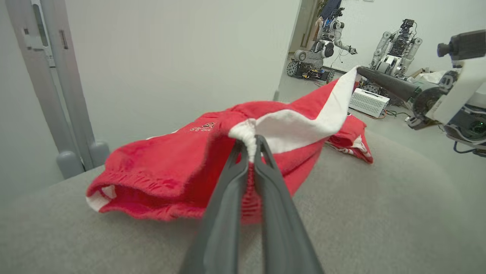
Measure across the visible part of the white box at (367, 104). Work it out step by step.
Real span ~ 19.8 cm
Endpoints: (365, 113), (372, 92)
Apparent span = sqrt((372 - 365)**2 + (113 - 92)**2) = 22 px
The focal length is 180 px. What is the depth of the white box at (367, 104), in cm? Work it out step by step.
Depth = focal length * real span / apparent span = 180 * 19.8 / 22 = 162.0 cm
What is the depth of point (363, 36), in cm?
264.7
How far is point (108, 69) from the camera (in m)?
0.43
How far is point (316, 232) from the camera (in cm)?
19.7
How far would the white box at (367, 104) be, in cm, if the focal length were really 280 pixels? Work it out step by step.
Depth = focal length * real span / apparent span = 280 * 19.8 / 22 = 252.0 cm
